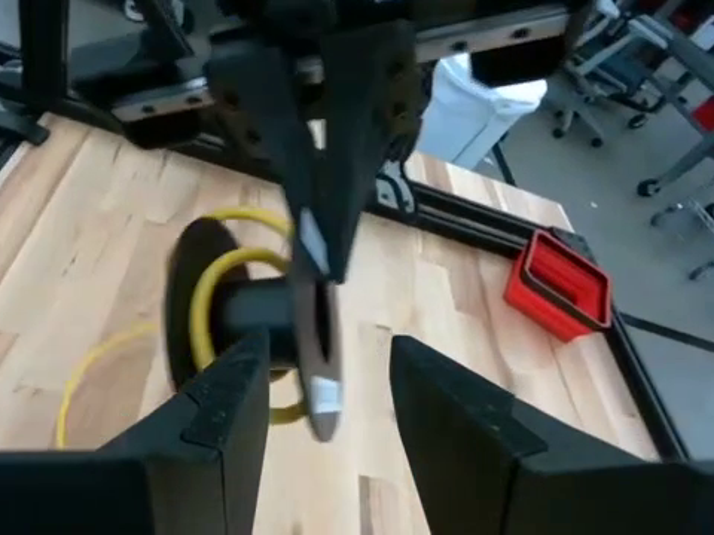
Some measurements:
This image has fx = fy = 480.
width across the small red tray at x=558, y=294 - 121 millimetres
